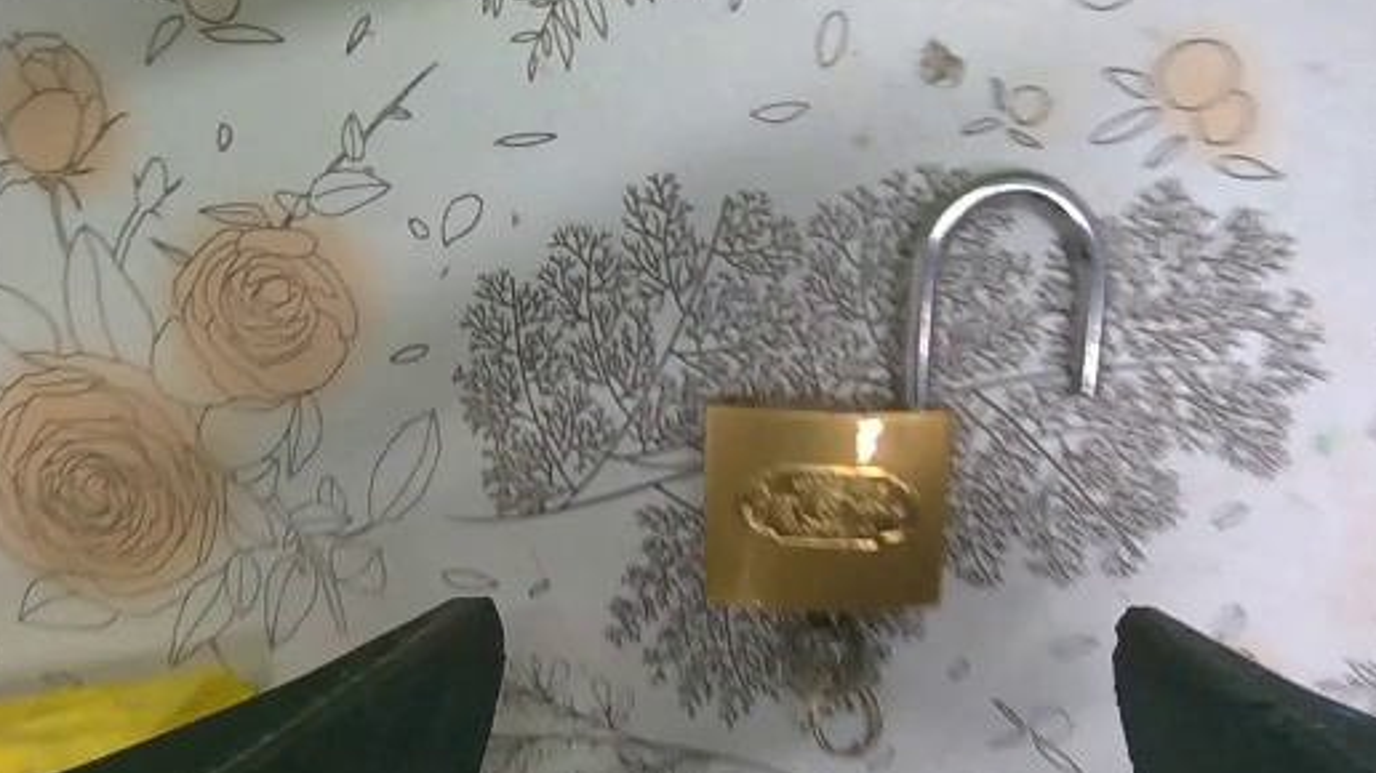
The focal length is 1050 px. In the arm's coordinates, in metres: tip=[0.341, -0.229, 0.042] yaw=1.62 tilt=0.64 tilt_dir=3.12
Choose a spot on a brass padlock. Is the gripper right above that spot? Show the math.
Brass padlock: at (830, 510)
Spot straight below the gripper: (802, 604)
Offset right in the image ≈ 0.005 m
Offset up in the image ≈ 0.015 m
Image right, in the arm's axes = (cos(yaw), sin(yaw)) = (cos(1.62), sin(1.62)) = (-0.049, 0.999)
Image up, in the arm's axes = (-sin(yaw), cos(yaw)) = (-0.999, -0.049)
Move = offset right × image right + offset up × image up = 0.005 × (-0.049, 0.999) + 0.015 × (-0.999, -0.049) = (-0.015, 0.004) m
New position = tip + move = (0.341, -0.229) + (-0.015, 0.004) = (0.326, -0.225) m
Distance to move = √((-0.015)² + 0.004²) = 0.016 m
Lined up (within 0.02 m)? 0.016 < 0.02, so yes
